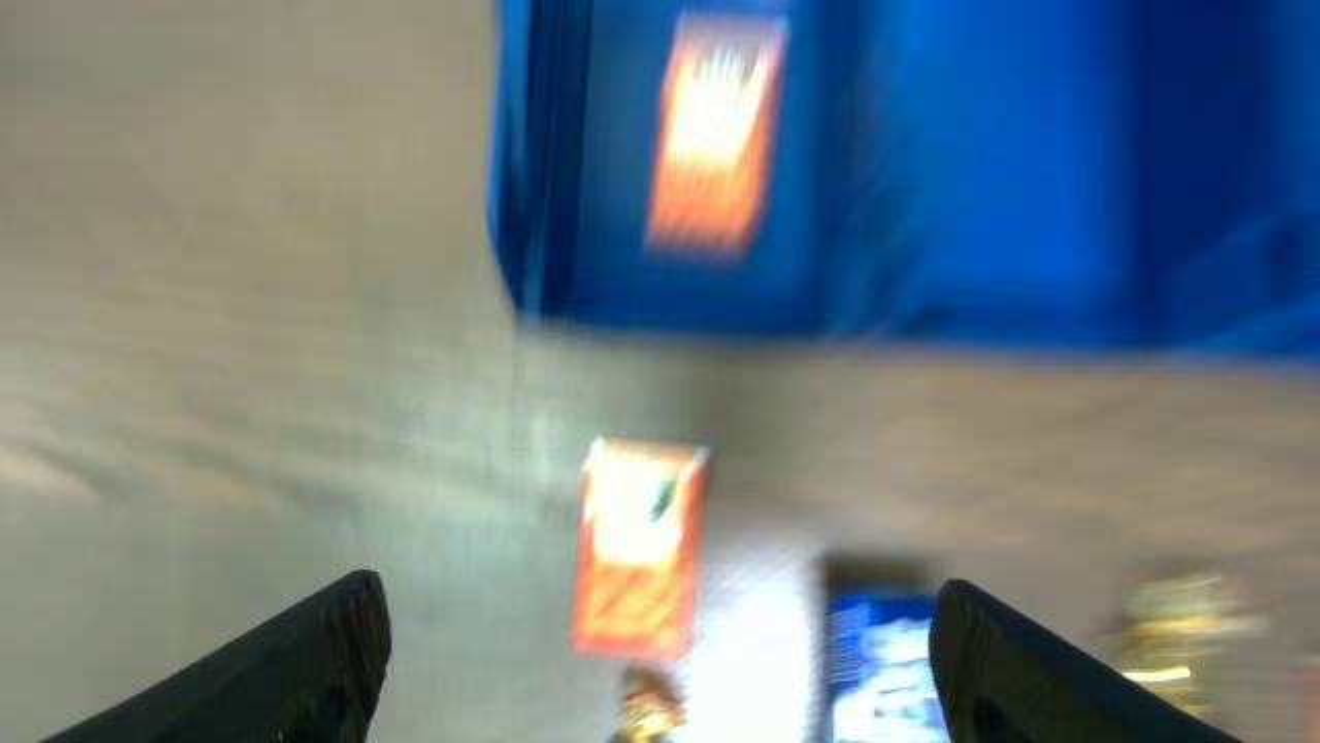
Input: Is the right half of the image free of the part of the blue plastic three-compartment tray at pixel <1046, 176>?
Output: No
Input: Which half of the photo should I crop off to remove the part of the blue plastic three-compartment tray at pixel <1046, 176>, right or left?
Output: Right
